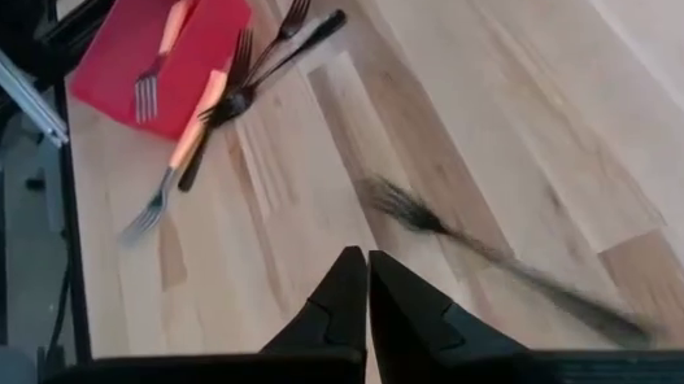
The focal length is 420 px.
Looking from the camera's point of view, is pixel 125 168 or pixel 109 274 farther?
pixel 125 168

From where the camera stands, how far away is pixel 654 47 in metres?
0.293

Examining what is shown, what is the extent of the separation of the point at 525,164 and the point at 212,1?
0.319 meters

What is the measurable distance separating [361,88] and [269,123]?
0.096 metres

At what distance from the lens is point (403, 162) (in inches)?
13.46

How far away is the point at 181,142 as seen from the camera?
430 millimetres

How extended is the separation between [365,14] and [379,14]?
0.014 metres

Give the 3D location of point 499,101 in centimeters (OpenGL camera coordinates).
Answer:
(12.1, 6.9, -32.5)

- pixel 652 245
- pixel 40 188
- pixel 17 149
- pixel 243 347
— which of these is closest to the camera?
pixel 652 245

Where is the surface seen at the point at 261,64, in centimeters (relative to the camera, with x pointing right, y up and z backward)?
(-8.3, 13.2, -43.1)

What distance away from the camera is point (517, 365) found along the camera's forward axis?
0.039 metres

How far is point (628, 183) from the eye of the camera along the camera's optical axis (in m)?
0.277

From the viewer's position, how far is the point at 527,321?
278 mm

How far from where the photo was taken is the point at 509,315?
28.3cm

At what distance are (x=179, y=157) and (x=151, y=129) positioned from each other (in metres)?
0.040

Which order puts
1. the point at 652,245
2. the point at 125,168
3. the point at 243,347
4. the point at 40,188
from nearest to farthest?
the point at 652,245, the point at 243,347, the point at 125,168, the point at 40,188

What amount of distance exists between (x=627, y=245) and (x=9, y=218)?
238.0 cm

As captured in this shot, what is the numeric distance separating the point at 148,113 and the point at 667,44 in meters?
0.414

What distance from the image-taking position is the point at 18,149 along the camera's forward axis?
168.9 centimetres

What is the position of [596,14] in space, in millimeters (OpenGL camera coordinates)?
(190, 132, -314)

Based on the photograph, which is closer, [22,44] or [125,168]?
[125,168]

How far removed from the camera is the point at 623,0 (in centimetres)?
30.9
